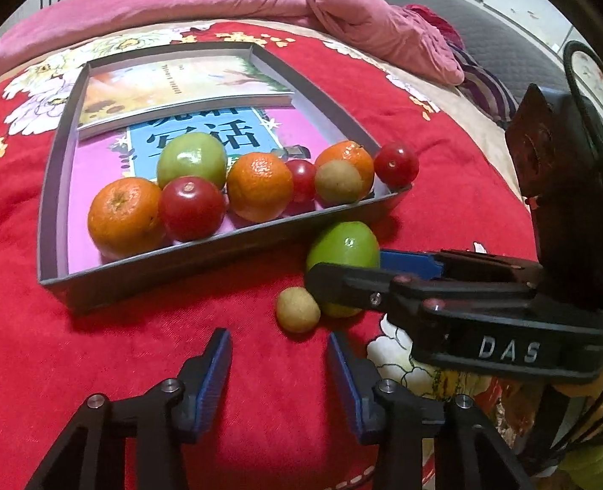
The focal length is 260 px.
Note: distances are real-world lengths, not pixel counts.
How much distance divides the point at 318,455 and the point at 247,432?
3.8cm

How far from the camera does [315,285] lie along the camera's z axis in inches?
4.93

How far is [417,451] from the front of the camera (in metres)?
0.046

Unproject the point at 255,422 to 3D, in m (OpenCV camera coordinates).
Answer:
(-0.020, 0.080, 0.098)

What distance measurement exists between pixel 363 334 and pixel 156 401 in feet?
0.375

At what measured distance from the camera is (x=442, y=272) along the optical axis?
0.141 m

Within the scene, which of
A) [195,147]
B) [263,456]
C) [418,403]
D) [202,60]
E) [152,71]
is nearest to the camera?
[418,403]

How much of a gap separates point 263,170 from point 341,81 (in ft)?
0.909

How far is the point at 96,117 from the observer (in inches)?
5.69

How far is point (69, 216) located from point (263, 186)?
12.1cm

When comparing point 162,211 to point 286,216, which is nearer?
point 162,211

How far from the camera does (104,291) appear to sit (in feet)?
0.299

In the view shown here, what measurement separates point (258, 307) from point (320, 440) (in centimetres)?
7.6

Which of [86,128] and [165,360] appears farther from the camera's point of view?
[86,128]

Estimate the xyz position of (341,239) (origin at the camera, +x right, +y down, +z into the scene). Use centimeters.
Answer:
(2.0, -0.3, 13.5)

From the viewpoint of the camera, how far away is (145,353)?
0.313 feet

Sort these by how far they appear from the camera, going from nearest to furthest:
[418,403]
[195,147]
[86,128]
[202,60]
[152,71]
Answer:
[418,403] → [195,147] → [86,128] → [152,71] → [202,60]

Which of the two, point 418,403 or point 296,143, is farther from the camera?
point 296,143

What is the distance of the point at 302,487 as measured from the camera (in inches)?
3.37

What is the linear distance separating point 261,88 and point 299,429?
27.3 cm

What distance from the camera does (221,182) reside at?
0.124 meters

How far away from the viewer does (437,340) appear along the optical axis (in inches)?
2.67

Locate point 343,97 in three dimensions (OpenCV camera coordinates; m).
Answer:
(0.054, -0.180, 0.282)
